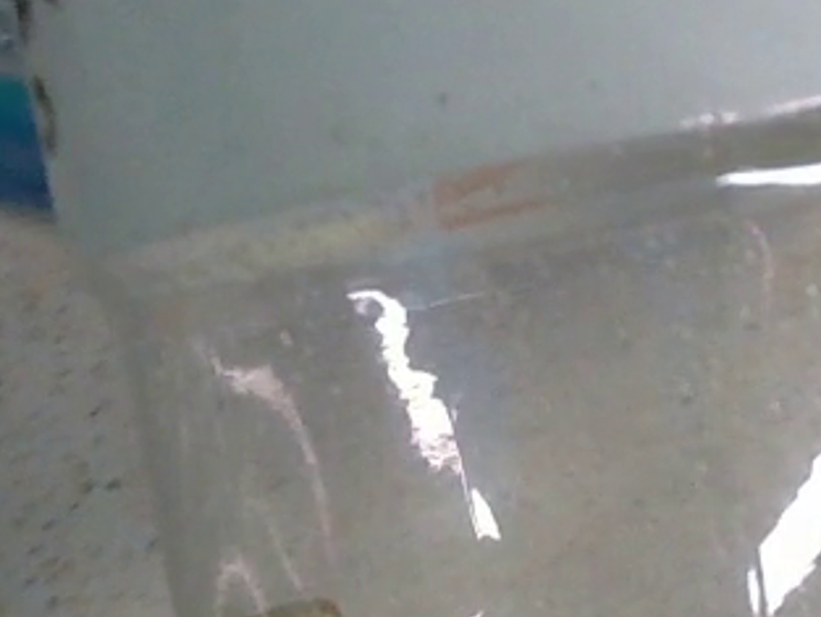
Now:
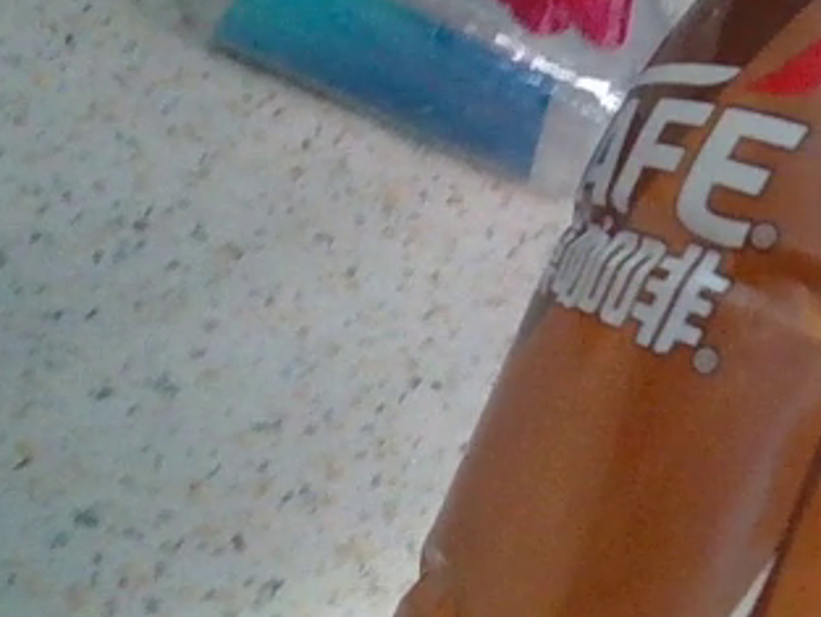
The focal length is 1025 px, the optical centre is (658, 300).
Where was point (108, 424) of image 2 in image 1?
out of view
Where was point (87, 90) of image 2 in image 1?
out of view
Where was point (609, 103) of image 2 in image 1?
hidden
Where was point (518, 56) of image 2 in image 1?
hidden
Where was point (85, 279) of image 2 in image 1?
out of view
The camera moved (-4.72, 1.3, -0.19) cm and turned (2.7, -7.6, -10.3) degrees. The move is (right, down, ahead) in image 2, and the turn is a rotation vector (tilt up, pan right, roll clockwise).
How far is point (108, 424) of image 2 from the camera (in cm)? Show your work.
In image 1: out of view, so can't triangulate
Depth ≈ 21.0 cm
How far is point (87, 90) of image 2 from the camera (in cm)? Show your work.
In image 1: out of view, so can't triangulate
Depth ≈ 23.7 cm
